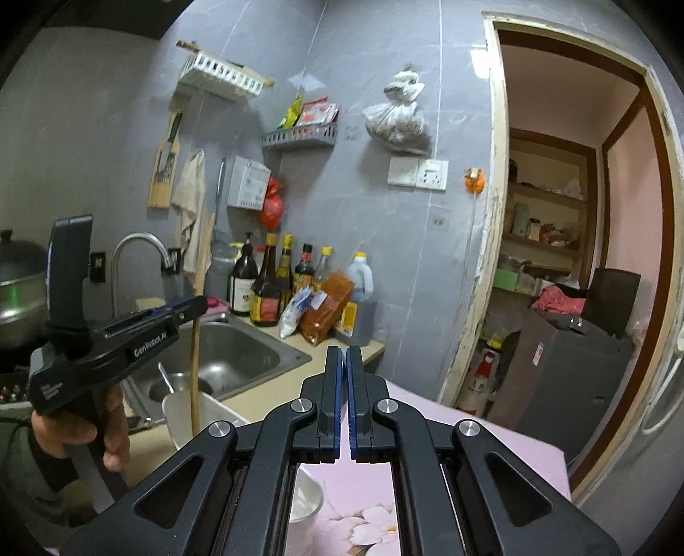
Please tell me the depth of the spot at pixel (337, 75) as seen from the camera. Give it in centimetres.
Close to 76.4 centimetres.
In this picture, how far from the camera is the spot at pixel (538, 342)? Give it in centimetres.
92.0 centimetres from the camera.
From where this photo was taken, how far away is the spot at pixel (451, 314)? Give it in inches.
It's about 26.1 inches away.
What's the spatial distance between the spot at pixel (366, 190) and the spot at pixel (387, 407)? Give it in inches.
Around 29.9 inches, point to point.
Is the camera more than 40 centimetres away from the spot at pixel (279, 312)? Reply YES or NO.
YES
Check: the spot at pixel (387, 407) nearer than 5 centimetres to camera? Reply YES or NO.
NO
